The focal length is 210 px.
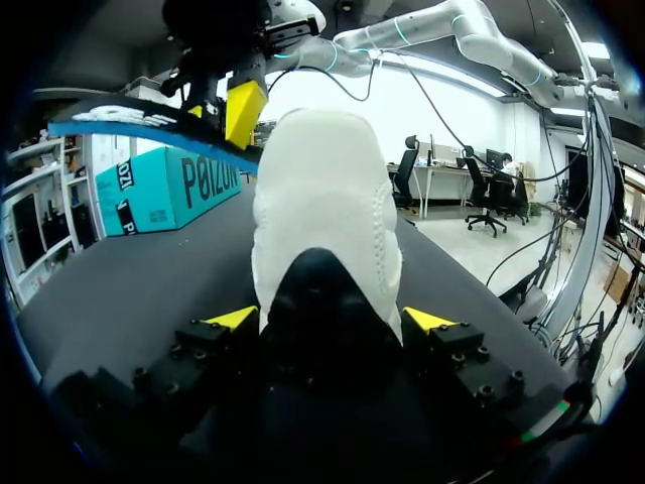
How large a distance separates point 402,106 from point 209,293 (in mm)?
3655

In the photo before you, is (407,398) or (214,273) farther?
(214,273)

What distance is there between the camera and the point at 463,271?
0.185m

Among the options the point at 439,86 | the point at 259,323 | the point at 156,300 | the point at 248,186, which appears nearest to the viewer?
the point at 259,323

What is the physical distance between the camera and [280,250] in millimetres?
79

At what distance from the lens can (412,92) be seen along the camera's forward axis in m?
2.694

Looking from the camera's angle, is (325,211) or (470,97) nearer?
(325,211)

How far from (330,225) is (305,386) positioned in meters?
0.077

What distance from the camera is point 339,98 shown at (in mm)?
2719

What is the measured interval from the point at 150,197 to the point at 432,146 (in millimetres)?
3632

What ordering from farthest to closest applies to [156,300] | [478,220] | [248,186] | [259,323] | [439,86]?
1. [439,86]
2. [478,220]
3. [248,186]
4. [156,300]
5. [259,323]

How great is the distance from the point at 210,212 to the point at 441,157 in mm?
3808

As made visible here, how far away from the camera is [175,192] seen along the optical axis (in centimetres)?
31.6

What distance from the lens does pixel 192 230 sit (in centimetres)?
31.9

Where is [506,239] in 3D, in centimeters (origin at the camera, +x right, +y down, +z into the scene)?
(230.9, 2.7, 201.7)

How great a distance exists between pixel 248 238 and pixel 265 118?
3.100 meters

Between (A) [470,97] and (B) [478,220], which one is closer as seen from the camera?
(B) [478,220]

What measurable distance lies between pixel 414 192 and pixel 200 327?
3.395 m

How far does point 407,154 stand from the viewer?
2.185m

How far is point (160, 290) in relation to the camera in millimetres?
156

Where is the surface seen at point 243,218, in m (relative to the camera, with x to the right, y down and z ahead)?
(-0.156, -0.036, 0.374)

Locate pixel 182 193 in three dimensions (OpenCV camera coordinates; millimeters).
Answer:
(-283, -87, 341)

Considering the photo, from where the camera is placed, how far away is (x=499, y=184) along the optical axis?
6.110 feet
